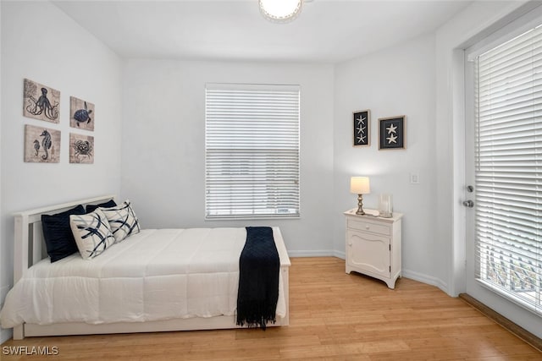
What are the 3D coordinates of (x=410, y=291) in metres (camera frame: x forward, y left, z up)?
(2.44, -1.48, -1.17)

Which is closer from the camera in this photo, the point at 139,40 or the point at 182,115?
the point at 139,40

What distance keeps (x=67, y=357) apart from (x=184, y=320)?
2.50 feet

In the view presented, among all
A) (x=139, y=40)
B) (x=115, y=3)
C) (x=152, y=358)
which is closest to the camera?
(x=152, y=358)

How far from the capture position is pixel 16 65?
1.79m

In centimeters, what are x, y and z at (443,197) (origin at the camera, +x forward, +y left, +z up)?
(243, -181, -18)

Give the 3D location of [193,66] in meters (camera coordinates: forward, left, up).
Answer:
(3.18, 1.07, 1.58)

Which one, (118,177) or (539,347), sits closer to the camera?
(539,347)

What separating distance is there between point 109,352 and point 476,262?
126 inches

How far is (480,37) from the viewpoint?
2.07 meters

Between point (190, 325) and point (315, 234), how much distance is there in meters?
2.03

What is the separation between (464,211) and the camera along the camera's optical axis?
2.30m

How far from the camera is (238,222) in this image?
3.27 metres

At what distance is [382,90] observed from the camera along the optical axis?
292cm

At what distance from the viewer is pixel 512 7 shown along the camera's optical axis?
1.72m

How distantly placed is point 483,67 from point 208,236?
3135 mm

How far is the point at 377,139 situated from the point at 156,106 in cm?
298

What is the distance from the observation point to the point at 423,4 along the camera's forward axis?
211 cm

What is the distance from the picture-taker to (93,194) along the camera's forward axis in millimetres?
2643

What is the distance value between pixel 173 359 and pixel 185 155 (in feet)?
7.63

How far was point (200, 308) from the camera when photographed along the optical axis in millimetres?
1796

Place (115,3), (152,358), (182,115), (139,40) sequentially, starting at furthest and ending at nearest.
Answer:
(182,115)
(139,40)
(115,3)
(152,358)
